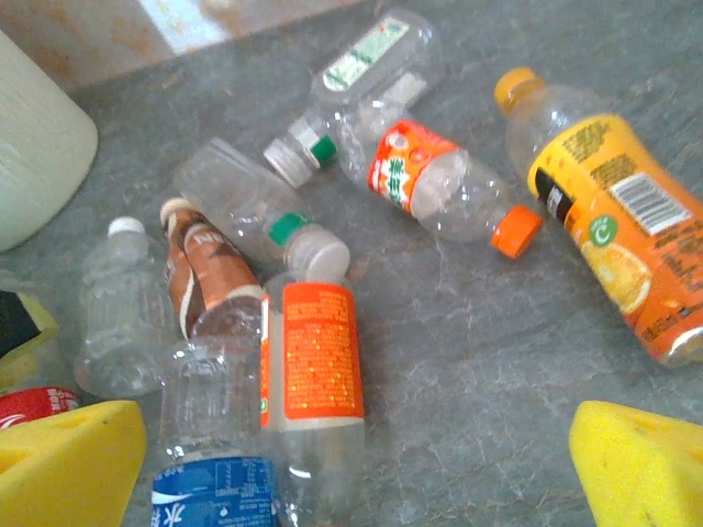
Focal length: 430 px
Is the fingertip distance to the orange-labelled bottle at (313, 362) shorter than 10in?
A: Yes B: No
A
